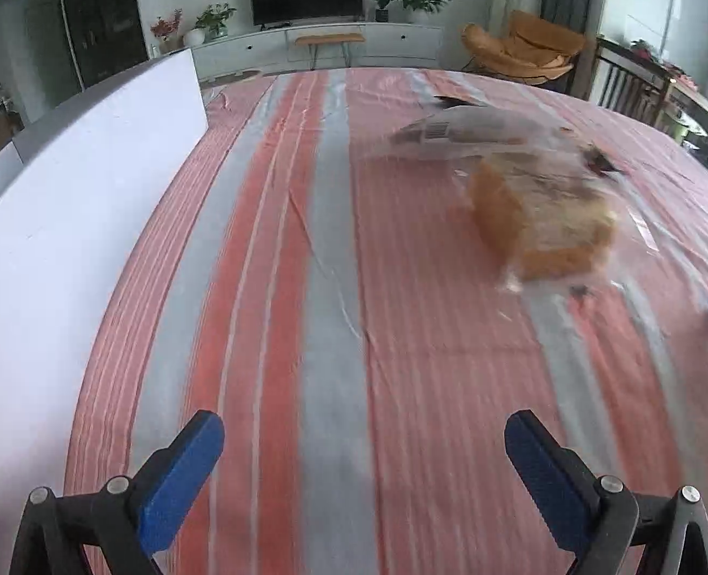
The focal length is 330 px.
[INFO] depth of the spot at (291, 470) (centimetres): 11.2
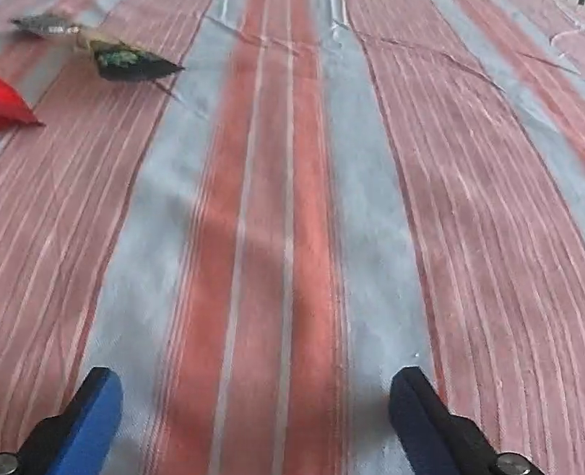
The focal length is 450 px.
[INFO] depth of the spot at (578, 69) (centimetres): 30.5
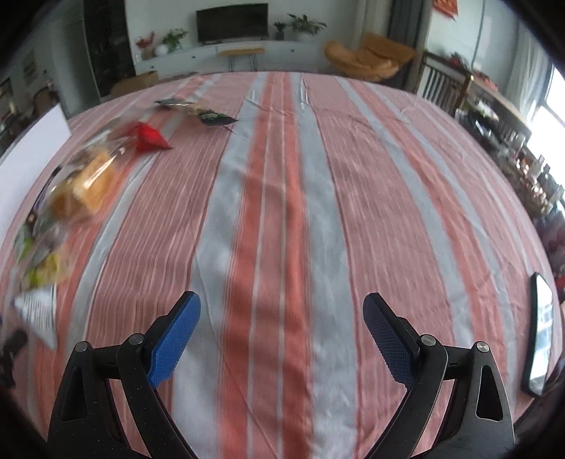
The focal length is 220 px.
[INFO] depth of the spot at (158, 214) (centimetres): 16.9
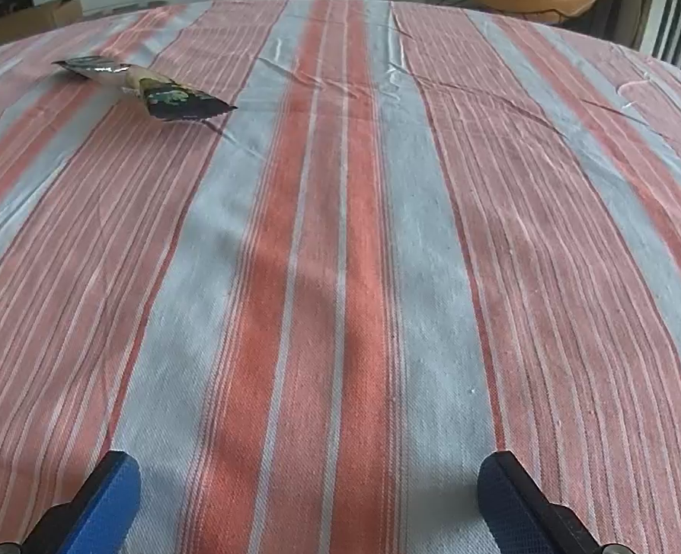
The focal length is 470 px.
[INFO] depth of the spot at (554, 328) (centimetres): 16.0
